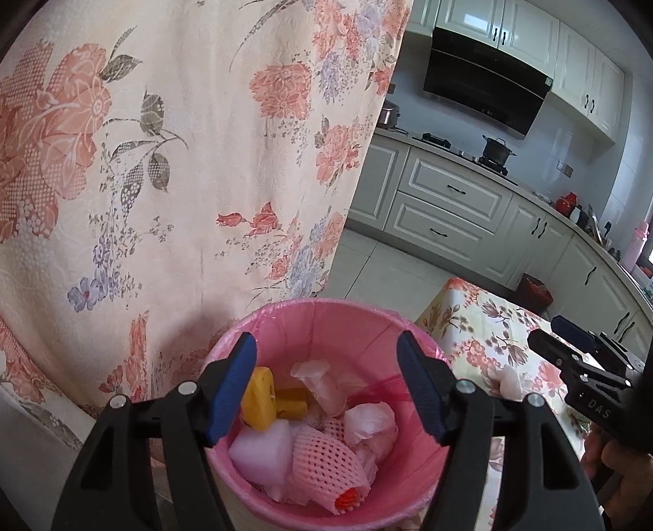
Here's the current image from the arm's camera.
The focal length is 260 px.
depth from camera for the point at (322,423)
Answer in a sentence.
The distance from the camera to the point at (322,423) is 303mm.
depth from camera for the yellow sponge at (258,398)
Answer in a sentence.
The distance from the camera to the yellow sponge at (258,398) is 235mm.
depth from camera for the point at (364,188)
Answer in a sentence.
The distance from the camera to the point at (364,188) is 1725mm.
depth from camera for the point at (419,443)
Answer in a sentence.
The distance from the camera to the point at (419,443) is 218mm.
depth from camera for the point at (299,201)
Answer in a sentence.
The distance from the camera to the point at (299,201) is 371mm.
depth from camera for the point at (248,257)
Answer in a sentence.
The distance from the camera to the point at (248,257) is 315mm.
